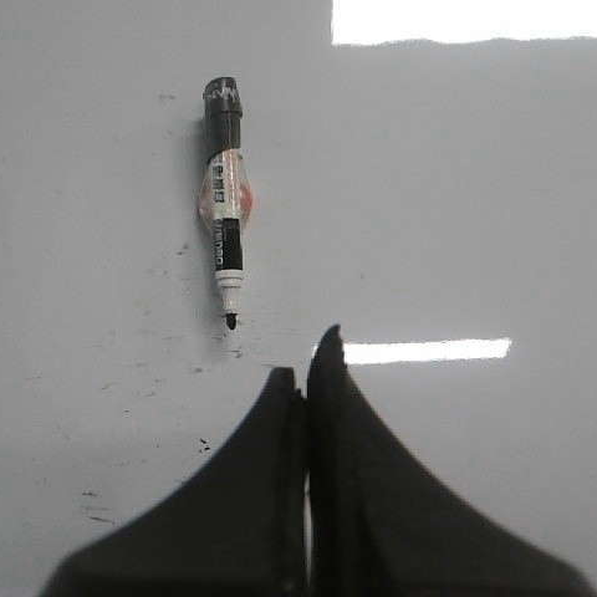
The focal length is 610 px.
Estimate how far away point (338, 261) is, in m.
0.348
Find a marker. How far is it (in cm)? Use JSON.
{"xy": [225, 205], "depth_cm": 32.3}
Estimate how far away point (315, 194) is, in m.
0.355
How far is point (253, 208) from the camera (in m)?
0.351
